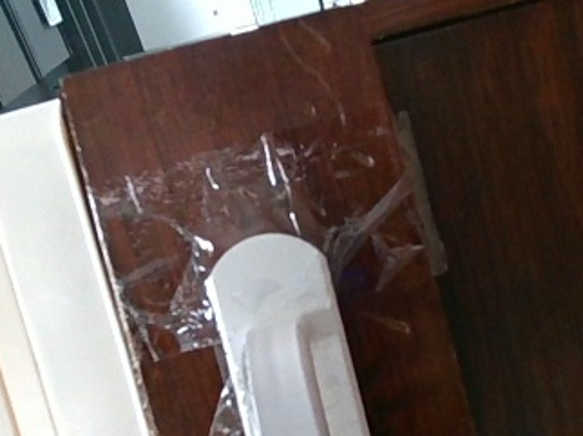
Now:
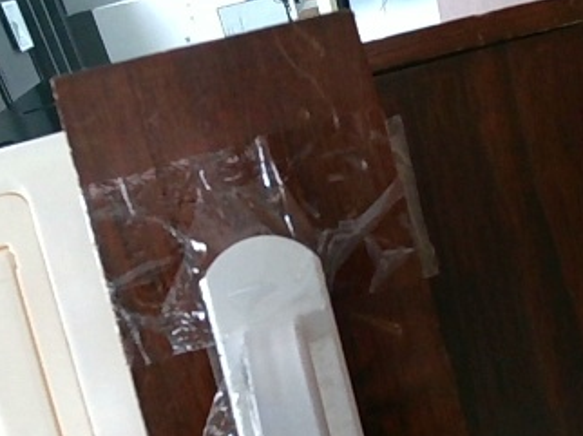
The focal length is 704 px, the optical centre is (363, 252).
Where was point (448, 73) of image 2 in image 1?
[498, 31]
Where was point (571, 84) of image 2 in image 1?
out of view
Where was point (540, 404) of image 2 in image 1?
out of view
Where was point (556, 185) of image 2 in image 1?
out of view
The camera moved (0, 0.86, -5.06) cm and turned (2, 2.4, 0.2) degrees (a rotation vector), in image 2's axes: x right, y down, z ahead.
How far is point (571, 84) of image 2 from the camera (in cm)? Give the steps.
In image 1: out of view, so can't triangulate
Depth ≈ 27.7 cm
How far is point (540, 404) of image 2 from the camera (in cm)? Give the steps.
In image 1: out of view, so can't triangulate
Depth ≈ 28.0 cm
